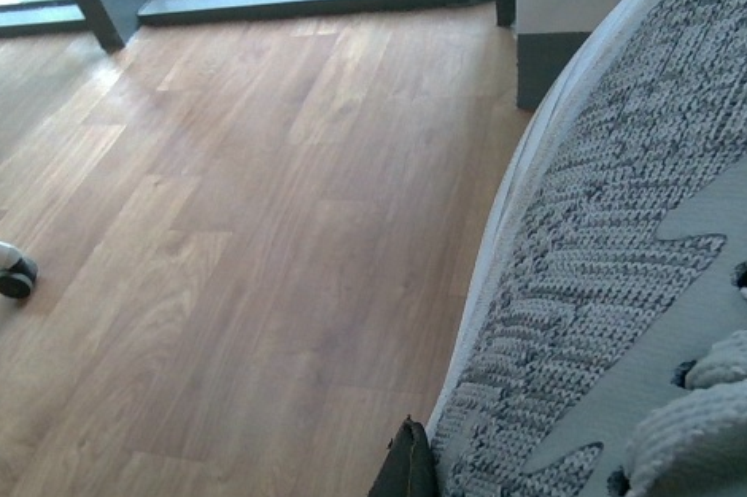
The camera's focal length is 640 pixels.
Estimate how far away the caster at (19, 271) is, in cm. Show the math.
True size ≈ 5.7 cm
Edges: (7, 295), (26, 258)
Apparent size = √((26 - 7)² + (295 - 258)²) = 42 px
Depth = focal length · true size / apparent size = 640 · 5.7 / 42 = 86.9 cm
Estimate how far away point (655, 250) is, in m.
0.079
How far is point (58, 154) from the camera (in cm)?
110.4
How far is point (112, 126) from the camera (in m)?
1.124
